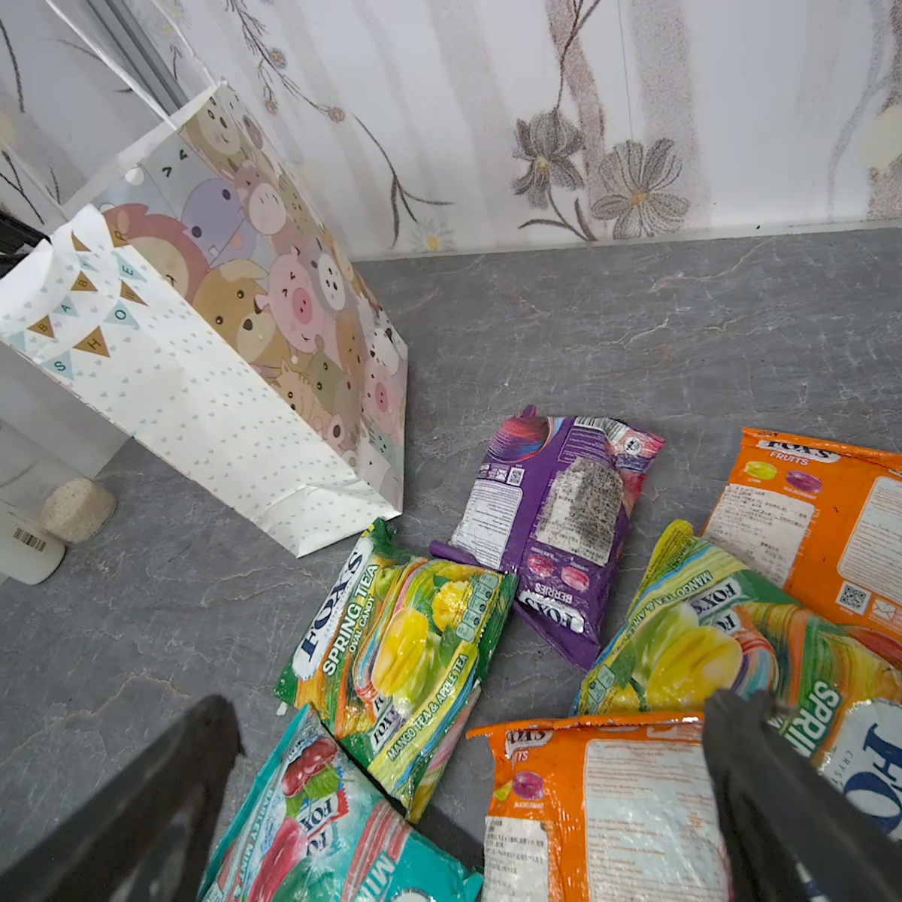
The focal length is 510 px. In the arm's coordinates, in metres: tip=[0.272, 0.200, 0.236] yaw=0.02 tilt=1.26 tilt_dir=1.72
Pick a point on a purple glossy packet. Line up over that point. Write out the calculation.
Purple glossy packet: at (543, 528)
Where the gripper would land: (619, 853)
Offset right in the picture ≈ -0.015 m
Offset up in the picture ≈ 0.159 m
Picture right, in the arm's axes = (cos(yaw), sin(yaw)) = (cos(0.02), sin(0.02)) = (1.000, 0.020)
Picture up, in the arm's axes = (-sin(yaw), cos(yaw)) = (-0.020, 1.000)
Move = offset right × picture right + offset up × picture up = -0.015 × (1.000, 0.020) + 0.159 × (-0.020, 1.000) = (-0.018, 0.159) m
New position = tip + move = (0.272, 0.200) + (-0.018, 0.159) = (0.254, 0.359) m
Length of the move = √((-0.018)² + 0.159²) = 0.160 m
Lined up already (within 0.02 m)? 0.160 ≥ 0.02, so no
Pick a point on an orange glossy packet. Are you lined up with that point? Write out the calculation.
Orange glossy packet: at (878, 537)
Where the gripper would land: (619, 853)
Offset right in the picture ≈ 0.156 m
Offset up in the picture ≈ 0.116 m
Picture right, in the arm's axes = (cos(yaw), sin(yaw)) = (cos(0.02), sin(0.02)) = (1.000, 0.020)
Picture up, in the arm's axes = (-sin(yaw), cos(yaw)) = (-0.020, 1.000)
Move = offset right × picture right + offset up × picture up = 0.156 × (1.000, 0.020) + 0.116 × (-0.020, 1.000) = (0.154, 0.119) m
New position = tip + move = (0.272, 0.200) + (0.154, 0.119) = (0.426, 0.319) m
Length of the move = √(0.154² + 0.119²) = 0.195 m
Lined up (within 0.02 m)? 0.195 ≥ 0.02, so no
